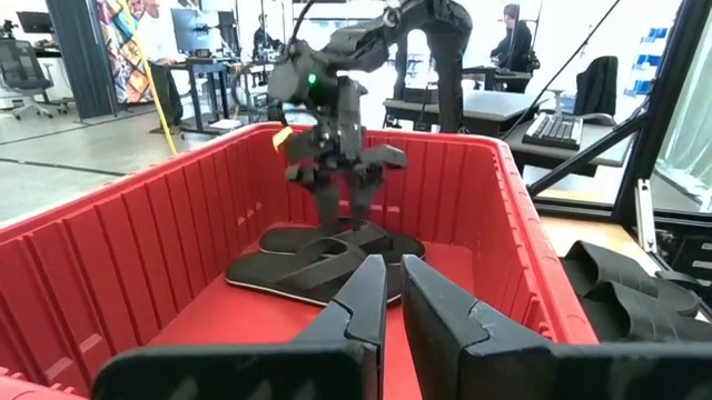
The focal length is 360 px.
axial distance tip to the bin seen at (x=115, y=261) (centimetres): 23.7
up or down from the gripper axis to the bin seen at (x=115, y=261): down
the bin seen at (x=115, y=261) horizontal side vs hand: left
